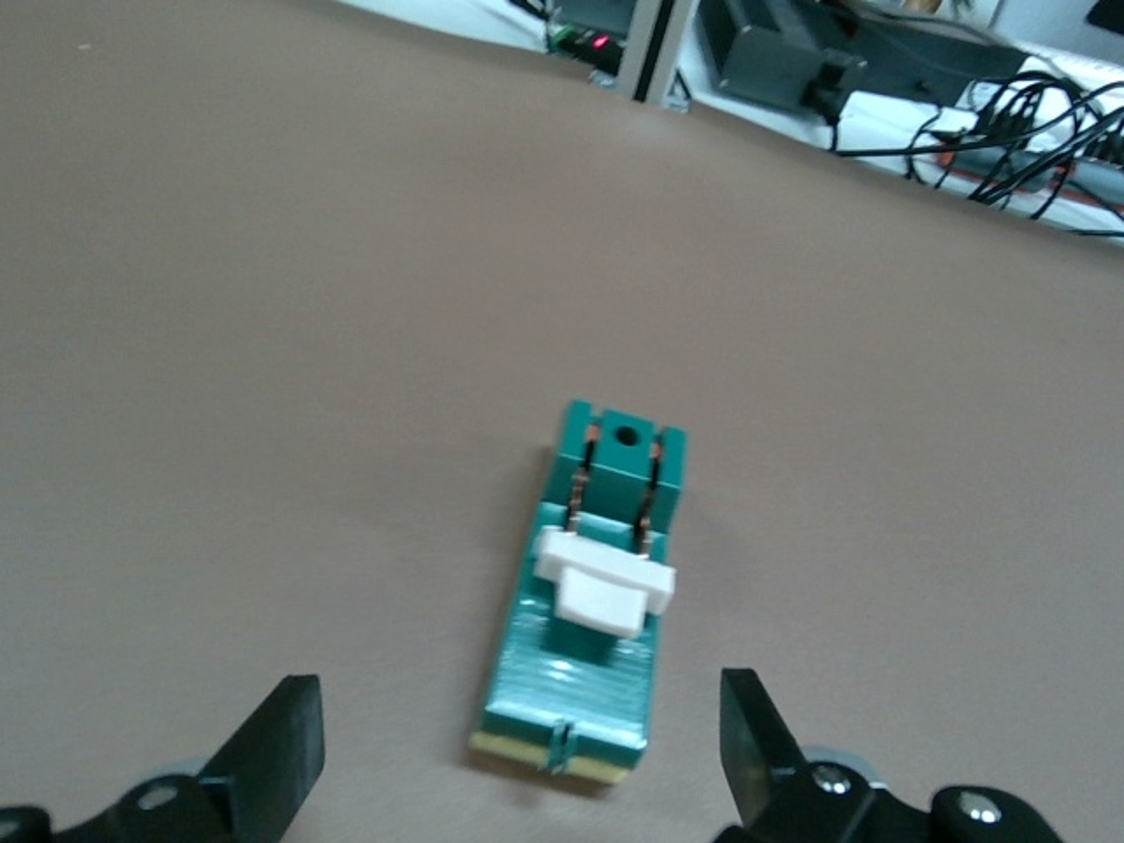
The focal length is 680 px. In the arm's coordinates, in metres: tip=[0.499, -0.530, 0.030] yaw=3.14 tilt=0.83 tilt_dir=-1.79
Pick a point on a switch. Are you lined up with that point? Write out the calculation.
Switch: at (587, 599)
Spot straight below the gripper: (519, 697)
Gap right in the image ≈ 0.014 m
Gap up in the image ≈ 0.021 m
Image right, in the arm's axes = (cos(yaw), sin(yaw)) = (cos(3.14), sin(3.14)) = (-1.000, 0.002)
Image up, in the arm's axes = (-sin(yaw), cos(yaw)) = (-0.002, -1.000)
Move = gap right · image right + gap up · image up = 0.014 · (-1.000, 0.002) + 0.021 · (-0.002, -1.000) = (-0.014, -0.021) m
New position = tip + move = (0.499, -0.530) + (-0.014, -0.021) = (0.485, -0.551) m
Distance to move = √((-0.014)² + (-0.021)²) = 0.025 m
Lined up (within 0.02 m)? 0.025 ≥ 0.02, so no
